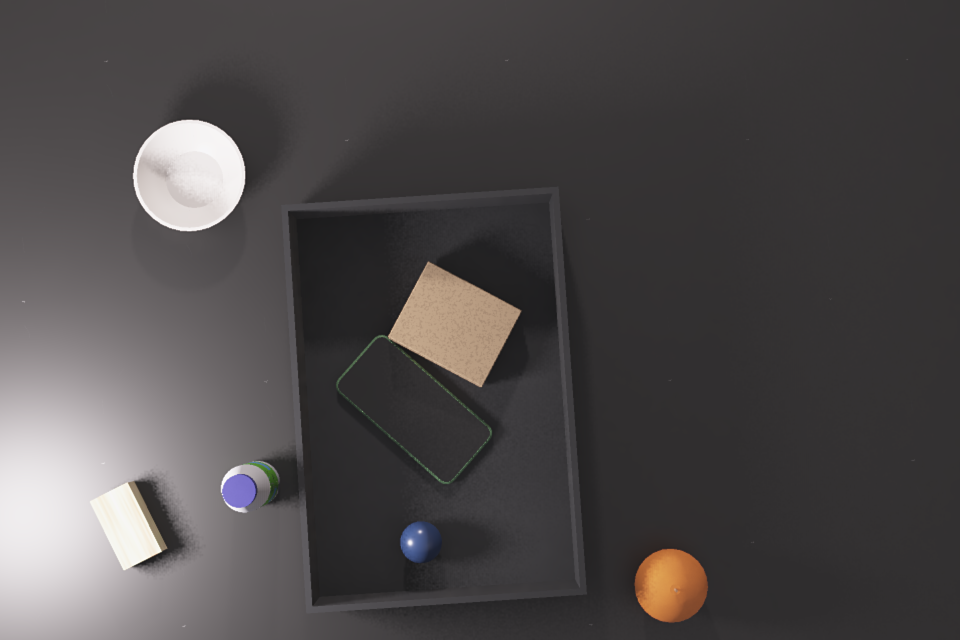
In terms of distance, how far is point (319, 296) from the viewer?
157.1 centimetres

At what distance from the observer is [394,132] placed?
1.582m

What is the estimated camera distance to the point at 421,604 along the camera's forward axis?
1486 millimetres

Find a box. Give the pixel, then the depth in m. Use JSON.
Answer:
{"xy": [454, 324], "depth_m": 1.539}

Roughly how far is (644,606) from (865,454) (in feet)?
0.873

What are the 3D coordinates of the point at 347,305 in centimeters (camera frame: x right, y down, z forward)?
(-12.9, -1.4, 157.1)

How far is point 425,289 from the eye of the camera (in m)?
1.539

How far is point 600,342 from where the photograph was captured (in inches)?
61.94

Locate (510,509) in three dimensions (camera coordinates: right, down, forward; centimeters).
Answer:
(3.0, 18.4, 156.2)

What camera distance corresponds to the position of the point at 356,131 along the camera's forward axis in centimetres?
158.2

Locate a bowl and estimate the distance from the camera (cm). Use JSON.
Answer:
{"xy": [189, 175], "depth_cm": 157.5}

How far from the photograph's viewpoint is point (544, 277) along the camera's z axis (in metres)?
1.573

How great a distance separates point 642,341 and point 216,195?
44.1 centimetres

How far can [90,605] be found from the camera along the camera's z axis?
156.0cm

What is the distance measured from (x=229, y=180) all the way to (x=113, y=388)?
0.763 feet

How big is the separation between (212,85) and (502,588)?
22.29 inches
